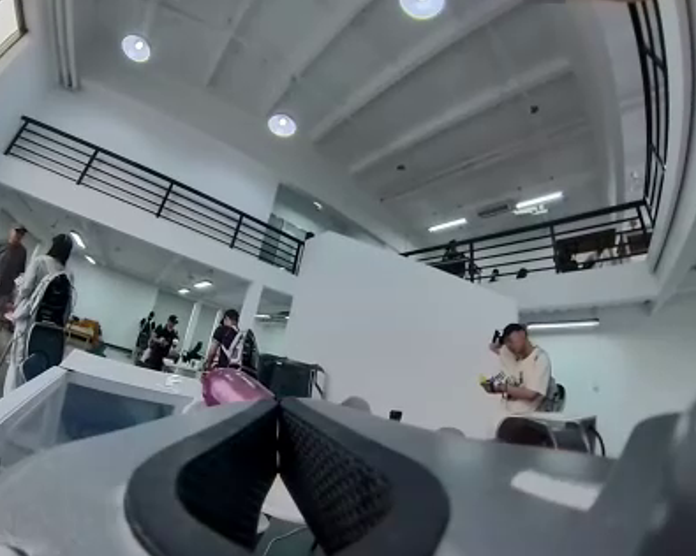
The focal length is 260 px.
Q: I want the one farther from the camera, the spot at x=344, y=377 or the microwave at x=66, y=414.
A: the spot at x=344, y=377
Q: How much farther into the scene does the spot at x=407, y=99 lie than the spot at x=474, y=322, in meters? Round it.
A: 1.8 meters
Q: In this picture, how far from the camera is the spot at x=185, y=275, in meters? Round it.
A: 4.7 meters
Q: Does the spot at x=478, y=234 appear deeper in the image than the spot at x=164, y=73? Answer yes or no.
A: yes
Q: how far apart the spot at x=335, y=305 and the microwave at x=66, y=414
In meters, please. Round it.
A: 3.8 meters
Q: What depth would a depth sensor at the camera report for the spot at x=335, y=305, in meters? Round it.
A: 4.2 meters
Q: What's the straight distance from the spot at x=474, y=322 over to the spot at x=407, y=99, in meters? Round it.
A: 4.2 meters
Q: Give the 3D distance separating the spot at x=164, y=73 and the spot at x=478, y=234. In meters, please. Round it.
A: 8.6 meters
